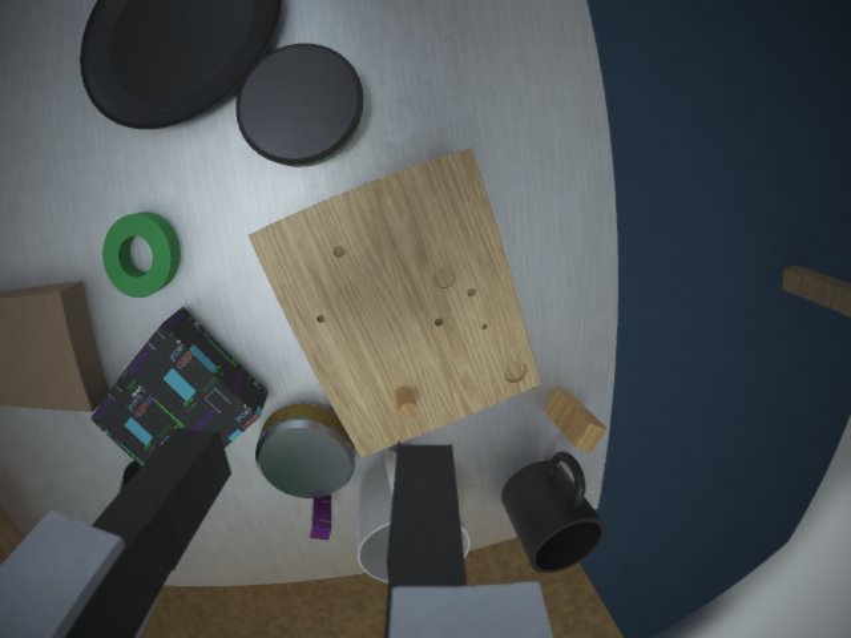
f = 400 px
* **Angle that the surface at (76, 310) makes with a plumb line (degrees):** 0
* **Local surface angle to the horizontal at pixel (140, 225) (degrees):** 0
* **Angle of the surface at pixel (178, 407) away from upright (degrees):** 90
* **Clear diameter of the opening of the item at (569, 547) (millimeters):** 71
